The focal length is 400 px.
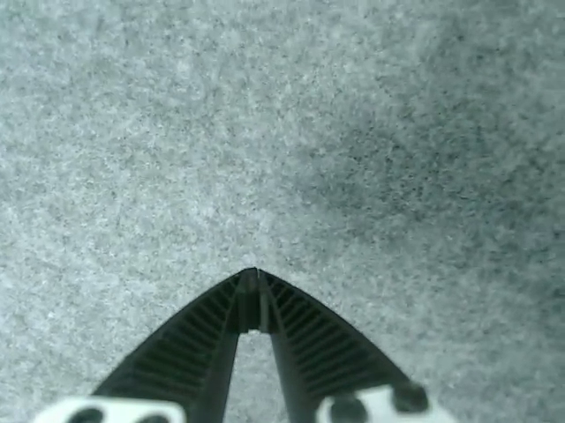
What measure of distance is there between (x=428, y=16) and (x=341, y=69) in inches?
1.42

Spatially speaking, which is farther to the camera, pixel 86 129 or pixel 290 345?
pixel 86 129

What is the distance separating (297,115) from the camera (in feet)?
0.516

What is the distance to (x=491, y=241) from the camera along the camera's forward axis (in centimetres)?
16.6

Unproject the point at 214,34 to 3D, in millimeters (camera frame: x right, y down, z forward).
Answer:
(-25, -67, 151)

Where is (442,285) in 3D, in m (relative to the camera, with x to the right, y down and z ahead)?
(0.069, 0.032, 0.171)

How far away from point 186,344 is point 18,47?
5.44 inches

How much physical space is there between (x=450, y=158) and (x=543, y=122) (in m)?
0.037

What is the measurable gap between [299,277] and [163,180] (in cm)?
7.1

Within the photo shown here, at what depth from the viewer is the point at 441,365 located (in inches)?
7.09

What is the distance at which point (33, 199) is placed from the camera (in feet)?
0.555

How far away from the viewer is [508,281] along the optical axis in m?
0.170

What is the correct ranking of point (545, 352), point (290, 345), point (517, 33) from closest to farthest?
point (290, 345), point (517, 33), point (545, 352)

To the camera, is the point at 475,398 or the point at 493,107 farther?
the point at 475,398

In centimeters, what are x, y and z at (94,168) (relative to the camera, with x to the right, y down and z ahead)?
(-7.7, -1.8, 16.5)

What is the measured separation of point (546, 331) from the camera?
0.175 metres

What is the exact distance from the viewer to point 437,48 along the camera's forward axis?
0.490ft

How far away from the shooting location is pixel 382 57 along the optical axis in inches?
5.93

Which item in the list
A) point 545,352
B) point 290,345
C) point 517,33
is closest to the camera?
point 290,345

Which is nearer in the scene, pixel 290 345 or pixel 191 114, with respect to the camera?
pixel 290 345

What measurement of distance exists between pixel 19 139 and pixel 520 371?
0.238 m

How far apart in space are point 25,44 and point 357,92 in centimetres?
13.0

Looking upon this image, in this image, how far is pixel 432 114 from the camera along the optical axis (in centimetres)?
15.5
